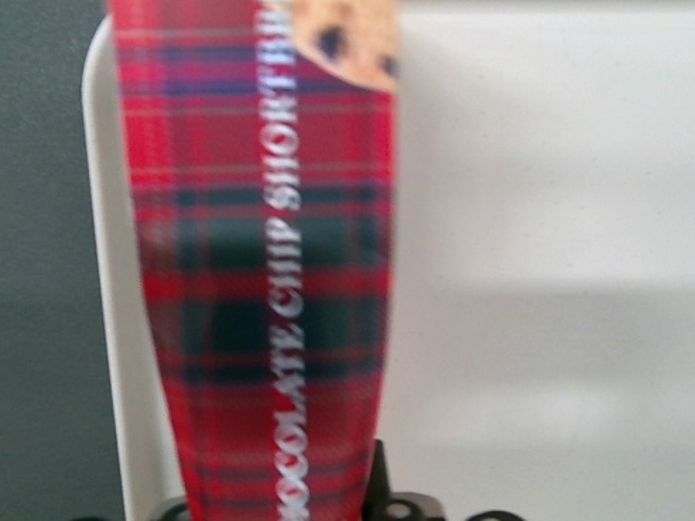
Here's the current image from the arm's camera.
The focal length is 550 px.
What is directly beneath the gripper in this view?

A white tray or bin

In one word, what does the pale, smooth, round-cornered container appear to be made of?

Plastic

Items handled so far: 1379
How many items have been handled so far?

So far, 1379 items have been handled.

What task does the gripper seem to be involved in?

Picking or placing a packaged item

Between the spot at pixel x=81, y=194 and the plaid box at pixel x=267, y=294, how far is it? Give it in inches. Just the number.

4.8

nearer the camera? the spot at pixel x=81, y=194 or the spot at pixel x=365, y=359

spot at pixel x=365, y=359

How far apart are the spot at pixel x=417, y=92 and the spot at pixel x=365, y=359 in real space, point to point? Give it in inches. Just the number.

4.3

